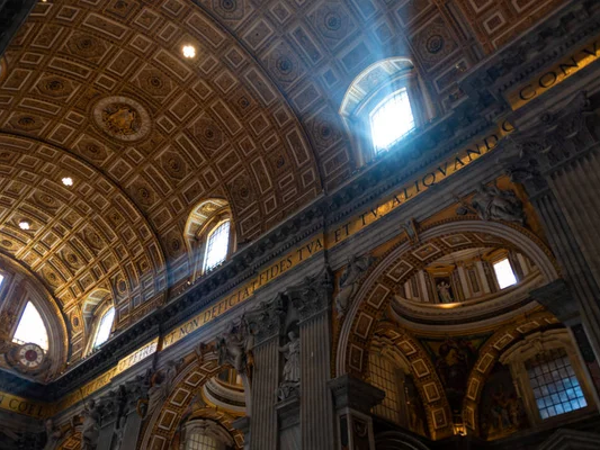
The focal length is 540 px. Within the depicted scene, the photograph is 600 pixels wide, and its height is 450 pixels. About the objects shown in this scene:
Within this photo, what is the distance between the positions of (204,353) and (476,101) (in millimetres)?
9094

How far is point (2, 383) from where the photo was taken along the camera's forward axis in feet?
63.9

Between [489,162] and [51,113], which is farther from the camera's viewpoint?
[51,113]

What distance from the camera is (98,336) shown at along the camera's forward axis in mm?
20971

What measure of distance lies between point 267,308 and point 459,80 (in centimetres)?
650

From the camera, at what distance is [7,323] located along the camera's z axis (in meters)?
20.9

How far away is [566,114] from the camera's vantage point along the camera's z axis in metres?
8.41

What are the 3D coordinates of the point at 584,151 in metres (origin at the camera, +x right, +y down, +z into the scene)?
(4.27, -1.11, 8.11)

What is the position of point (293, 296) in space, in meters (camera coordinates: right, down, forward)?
(-0.15, 1.62, 12.18)

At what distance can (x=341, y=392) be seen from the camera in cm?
990

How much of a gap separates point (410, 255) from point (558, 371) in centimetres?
585

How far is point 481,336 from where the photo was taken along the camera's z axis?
1439 cm

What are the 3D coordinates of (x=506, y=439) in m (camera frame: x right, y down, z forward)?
(4.92, 5.13, 12.90)

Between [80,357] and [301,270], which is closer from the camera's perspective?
[301,270]

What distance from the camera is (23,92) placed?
52.1ft

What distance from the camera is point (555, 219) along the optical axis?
824 centimetres

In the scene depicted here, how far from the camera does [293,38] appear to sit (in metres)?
13.9

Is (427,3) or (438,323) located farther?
(438,323)

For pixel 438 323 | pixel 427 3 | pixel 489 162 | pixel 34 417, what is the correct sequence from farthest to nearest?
pixel 34 417, pixel 438 323, pixel 427 3, pixel 489 162

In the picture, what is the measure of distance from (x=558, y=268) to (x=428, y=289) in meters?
7.84

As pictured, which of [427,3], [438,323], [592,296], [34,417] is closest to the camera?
[592,296]

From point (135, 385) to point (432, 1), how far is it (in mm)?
12800

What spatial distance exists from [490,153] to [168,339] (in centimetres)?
1074
